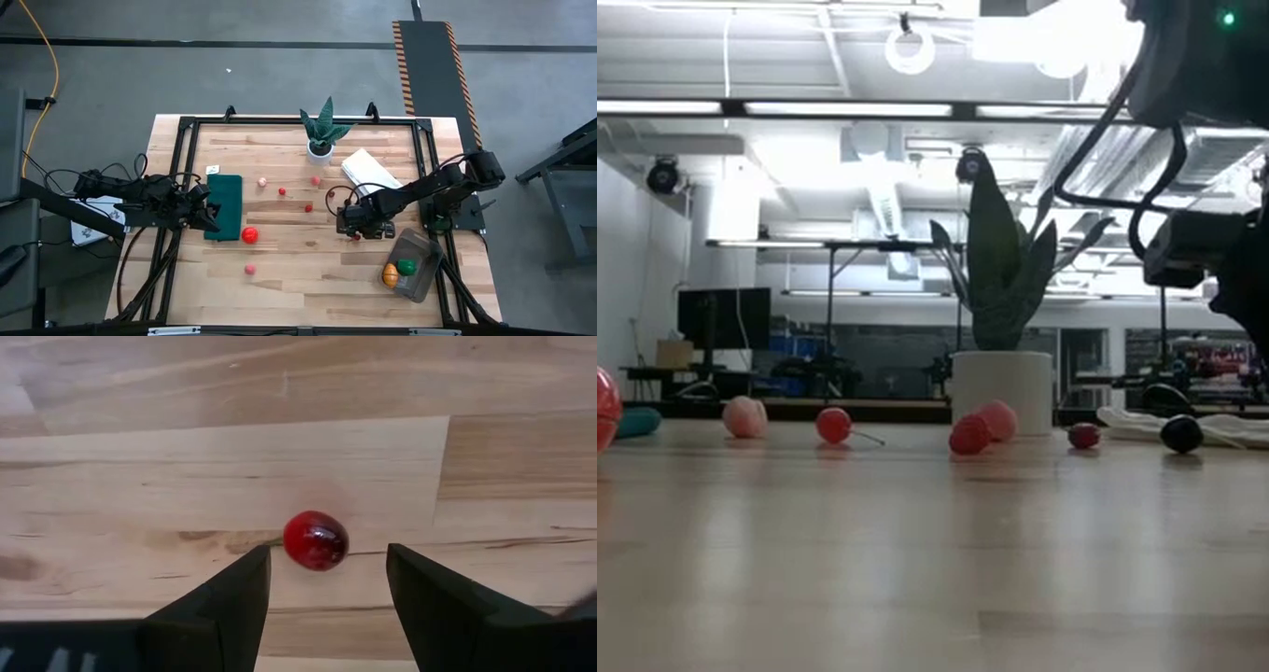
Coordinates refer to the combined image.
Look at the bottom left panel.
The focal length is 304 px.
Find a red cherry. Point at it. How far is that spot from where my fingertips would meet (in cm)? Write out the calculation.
Where the fingertips would meet: at (334, 556), depth ≈ 10.9 cm
Red cherry: at (316, 541), depth ≈ 10.7 cm
Forward = object depth - fingertip depth = 10.7 - 10.9 = -0.2 cm
Right of the fingertips ≈ -0.6 cm
Down from the fingertips ≈ -0.6 cm
Total distance = sqrt(forward^2 + right^2 + down^2) = sqrt((-0.2)^2 + (-0.6)^2 + (-0.6)^2) = 0.9 cm
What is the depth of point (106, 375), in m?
0.100
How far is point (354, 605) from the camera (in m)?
0.147
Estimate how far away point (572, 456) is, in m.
0.103
